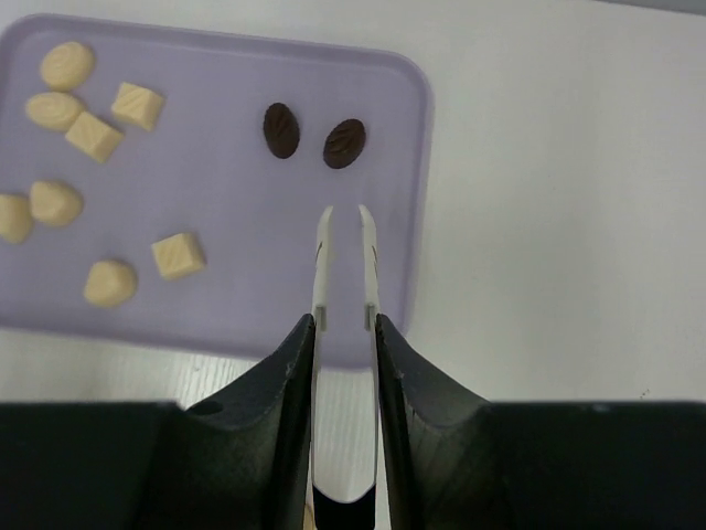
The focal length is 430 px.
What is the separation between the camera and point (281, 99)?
0.308 m

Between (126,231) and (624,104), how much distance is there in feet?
1.210

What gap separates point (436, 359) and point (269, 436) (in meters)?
0.239

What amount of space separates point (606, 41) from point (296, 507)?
1.217 ft

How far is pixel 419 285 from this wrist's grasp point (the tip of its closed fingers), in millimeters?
156

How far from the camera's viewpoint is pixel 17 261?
11.69 inches

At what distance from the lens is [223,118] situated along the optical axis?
307 mm

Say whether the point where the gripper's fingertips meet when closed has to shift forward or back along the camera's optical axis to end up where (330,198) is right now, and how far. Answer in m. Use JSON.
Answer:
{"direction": "forward", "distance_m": 0.152}

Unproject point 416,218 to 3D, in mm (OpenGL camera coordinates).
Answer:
(45, 33, -299)

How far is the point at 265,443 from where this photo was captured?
0.062 m

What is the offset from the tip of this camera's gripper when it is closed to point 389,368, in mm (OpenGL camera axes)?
(11, -4, 43)

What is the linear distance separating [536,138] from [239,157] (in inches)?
8.35

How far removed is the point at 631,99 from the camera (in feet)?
1.022

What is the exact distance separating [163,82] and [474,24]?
0.232 metres

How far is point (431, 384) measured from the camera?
89 mm

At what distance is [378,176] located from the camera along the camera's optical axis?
30.3 cm

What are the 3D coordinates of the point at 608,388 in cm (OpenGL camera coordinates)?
(17.5, -8.3, -29.0)

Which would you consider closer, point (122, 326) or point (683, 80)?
point (122, 326)

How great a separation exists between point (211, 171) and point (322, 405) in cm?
17.9

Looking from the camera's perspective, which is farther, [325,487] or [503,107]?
[503,107]

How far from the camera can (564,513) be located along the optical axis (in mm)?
30

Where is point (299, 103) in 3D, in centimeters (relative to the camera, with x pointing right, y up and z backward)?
(-3.7, 11.7, -30.8)

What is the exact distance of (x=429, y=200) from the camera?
0.303m

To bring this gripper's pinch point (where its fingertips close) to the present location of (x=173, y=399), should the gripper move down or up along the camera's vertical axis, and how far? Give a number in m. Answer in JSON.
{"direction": "down", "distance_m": 0.069}
